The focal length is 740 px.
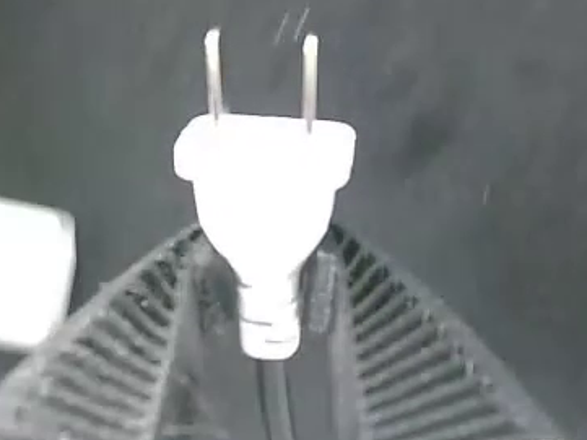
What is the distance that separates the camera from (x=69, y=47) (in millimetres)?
238

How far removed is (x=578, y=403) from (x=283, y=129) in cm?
17.4

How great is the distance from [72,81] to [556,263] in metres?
0.169

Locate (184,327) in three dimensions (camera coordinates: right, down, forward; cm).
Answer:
(-1.5, 1.5, 10.4)

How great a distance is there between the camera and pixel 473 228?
0.798ft

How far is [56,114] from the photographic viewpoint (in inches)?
9.33

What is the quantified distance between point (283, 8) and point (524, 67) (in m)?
0.085

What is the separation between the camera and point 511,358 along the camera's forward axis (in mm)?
241

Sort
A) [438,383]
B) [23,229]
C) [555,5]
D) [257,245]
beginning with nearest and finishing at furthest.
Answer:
[438,383]
[257,245]
[23,229]
[555,5]

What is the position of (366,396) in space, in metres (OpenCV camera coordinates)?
(0.009, 0.021, 0.091)

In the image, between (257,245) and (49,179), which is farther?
(49,179)

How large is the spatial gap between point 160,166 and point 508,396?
16.8cm

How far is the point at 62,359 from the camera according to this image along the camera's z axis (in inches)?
3.70

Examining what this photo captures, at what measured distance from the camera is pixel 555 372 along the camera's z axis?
24.1 cm

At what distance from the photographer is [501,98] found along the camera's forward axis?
247 mm

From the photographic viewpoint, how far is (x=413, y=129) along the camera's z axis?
24.4 centimetres

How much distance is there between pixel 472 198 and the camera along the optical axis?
244 mm

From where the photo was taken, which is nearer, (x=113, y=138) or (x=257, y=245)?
(x=257, y=245)

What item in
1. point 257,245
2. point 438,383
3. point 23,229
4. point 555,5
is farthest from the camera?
point 555,5

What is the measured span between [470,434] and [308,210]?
40 mm

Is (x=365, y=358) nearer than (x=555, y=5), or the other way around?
(x=365, y=358)

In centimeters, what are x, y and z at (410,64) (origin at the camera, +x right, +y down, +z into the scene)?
(4.0, -5.3, 24.6)

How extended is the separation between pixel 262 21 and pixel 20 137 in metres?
0.087
